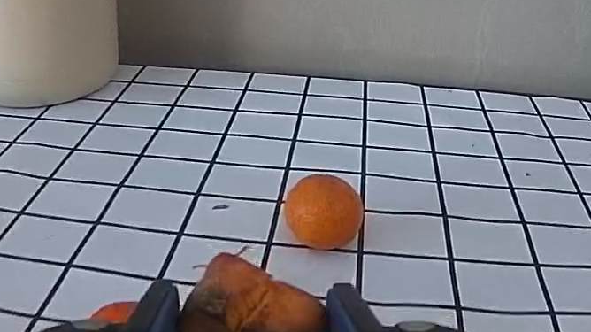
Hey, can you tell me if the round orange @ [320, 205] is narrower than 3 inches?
Yes.

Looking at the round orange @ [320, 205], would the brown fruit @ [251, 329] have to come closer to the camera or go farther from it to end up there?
Farther.

